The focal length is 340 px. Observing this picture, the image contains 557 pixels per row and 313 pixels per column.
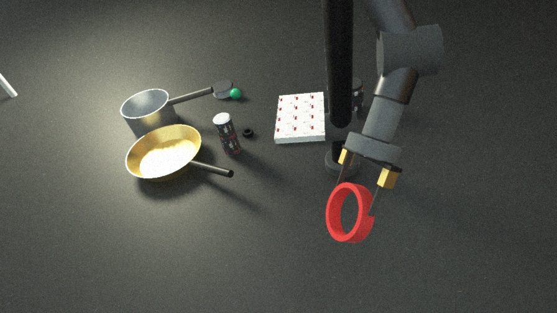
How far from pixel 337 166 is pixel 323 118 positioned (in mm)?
228

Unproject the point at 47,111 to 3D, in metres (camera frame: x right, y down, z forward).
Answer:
(-0.980, -0.191, 1.423)

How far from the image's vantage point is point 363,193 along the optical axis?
0.50 metres

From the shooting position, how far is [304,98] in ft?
3.81

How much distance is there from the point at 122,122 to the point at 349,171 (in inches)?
34.86

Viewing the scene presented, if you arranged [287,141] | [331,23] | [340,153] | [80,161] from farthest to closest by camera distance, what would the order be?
1. [80,161]
2. [287,141]
3. [340,153]
4. [331,23]

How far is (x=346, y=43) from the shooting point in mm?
629

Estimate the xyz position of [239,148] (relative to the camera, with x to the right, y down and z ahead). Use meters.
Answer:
(-0.122, -0.026, 1.037)

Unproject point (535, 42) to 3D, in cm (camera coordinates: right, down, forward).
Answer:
(93.7, -41.6, 122.2)

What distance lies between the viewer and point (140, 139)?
1105mm

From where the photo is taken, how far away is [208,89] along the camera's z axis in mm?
1111

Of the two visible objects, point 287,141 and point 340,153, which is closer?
point 340,153

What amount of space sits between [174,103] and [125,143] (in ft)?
0.74

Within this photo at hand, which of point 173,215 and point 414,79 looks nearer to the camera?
point 414,79

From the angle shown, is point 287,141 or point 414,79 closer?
point 414,79

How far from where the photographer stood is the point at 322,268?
0.73m

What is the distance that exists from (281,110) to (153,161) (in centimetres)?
45.0

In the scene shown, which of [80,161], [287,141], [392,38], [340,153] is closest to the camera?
[392,38]

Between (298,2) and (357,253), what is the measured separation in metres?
1.53

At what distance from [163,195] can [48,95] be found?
0.99 meters

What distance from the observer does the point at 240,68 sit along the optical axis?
143.0cm

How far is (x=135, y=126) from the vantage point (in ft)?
3.73

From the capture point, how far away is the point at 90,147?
1.19 meters
